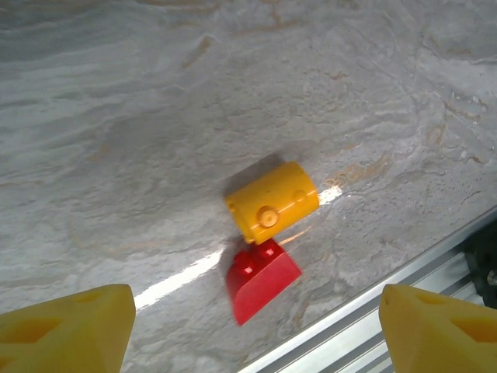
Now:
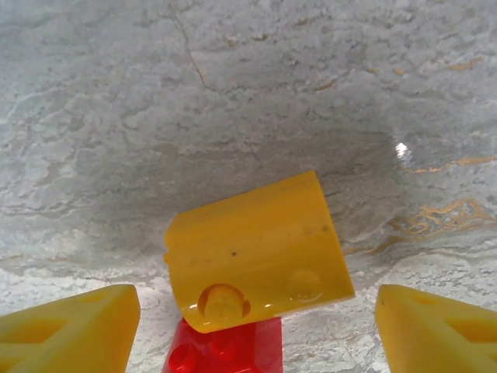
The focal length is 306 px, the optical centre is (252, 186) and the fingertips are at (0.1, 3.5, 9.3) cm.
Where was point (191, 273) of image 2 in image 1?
[250, 205]
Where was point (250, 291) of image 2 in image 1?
[278, 206]
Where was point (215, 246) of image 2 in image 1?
[258, 192]
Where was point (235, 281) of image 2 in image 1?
[271, 203]
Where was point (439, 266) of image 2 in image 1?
[352, 201]
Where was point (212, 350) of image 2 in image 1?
[262, 254]
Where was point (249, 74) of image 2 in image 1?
[252, 123]
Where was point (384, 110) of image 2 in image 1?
[308, 130]
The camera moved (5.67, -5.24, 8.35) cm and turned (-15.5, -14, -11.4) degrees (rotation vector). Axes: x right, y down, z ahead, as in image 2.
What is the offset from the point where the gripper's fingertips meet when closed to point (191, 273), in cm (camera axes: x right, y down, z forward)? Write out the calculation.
Match in image 1: (250, 205)
Lens distortion: small
Corrected for the turn = (250, 205) rotated by (15.5, 14, 11.4) degrees = (331, 128)
Shift in y = 128 - 273 = -145 px
Pixels from centre = 128 - 186 = -58 px
Depth = (focal length × move down - pixels from centre × move ahead) / shift = (306 × (-5.24) - (-58) × 8.35) / (-145) = (-1603.44 - (-484.3)) / (-145) = -1119.14 / (-145) = 7.7 cm
Right of the camera = (x - centre x) × depth / focal length = (191 - 252) × 7.7 / 306 = -1.5 cm
Down from the camera = (y - centre y) × depth / focal length = (273 - 186) × 7.7 / 306 = 2.2 cm
Offset = (right, down, depth) - fingertips = (-1.5, 2.2, 7.7) - (0.1, 3.5, 9.3) = (-1.6, -1.3, -1.6) cm
Is that point where the fingertips would close? no
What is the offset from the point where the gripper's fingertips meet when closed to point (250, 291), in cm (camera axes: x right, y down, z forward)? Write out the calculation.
Match in image 1: (278, 206)
Lens distortion: small
Corrected for the turn = (278, 206) rotated by (15.5, 14, 11.4) degrees = (361, 134)
Shift in y = 134 - 291 = -157 px
Pixels from centre = 134 - 186 = -52 px
Depth = (focal length × move down - pixels from centre × move ahead) / shift = (306 × (-5.24) - (-52) × 8.35) / (-157) = (-1603.44 - (-434.2)) / (-157) = -1169.24 / (-157) = 7.4 cm
Right of the camera = (x - centre x) × depth / focal length = (250 - 252) × 7.4 / 306 = 0.0 cm
Down from the camera = (y - centre y) × depth / focal length = (291 - 186) × 7.4 / 306 = 2.5 cm
Offset = (right, down, depth) - fingertips = (0.0, 2.5, 7.4) - (0.1, 3.5, 9.3) = (-0.1, -1.0, -1.9) cm
Is that point where the fingertips would close? maybe
